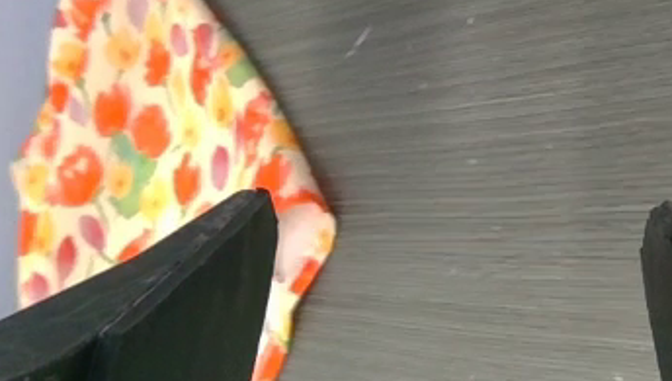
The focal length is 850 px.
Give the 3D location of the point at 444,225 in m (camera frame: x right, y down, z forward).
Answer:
(0.054, 0.017, 0.414)

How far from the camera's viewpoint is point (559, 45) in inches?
14.49

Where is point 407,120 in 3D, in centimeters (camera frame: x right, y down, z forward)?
(3.8, -3.7, 44.0)

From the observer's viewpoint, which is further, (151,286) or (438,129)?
(438,129)

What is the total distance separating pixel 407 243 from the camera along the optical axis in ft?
1.42

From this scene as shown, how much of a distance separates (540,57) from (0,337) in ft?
1.04

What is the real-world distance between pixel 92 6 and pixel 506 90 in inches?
15.68

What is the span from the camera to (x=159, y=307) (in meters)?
0.10

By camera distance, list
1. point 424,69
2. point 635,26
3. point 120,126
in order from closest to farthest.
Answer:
1. point 635,26
2. point 424,69
3. point 120,126

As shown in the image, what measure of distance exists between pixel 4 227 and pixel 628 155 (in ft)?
2.27

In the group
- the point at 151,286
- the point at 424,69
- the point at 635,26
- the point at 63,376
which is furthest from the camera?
the point at 424,69

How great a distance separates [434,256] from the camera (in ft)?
1.37

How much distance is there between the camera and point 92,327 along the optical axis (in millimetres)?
93

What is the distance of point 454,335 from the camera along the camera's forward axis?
401 millimetres

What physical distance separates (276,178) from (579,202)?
0.19 meters

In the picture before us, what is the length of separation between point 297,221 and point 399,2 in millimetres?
132

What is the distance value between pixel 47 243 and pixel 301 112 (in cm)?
24.6

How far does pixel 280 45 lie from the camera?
53.3 cm

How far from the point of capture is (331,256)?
18.72 inches

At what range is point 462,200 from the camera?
40.6 centimetres

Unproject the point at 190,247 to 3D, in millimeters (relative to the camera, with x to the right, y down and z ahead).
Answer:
(-19, 7, 121)

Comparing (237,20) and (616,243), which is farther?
(237,20)
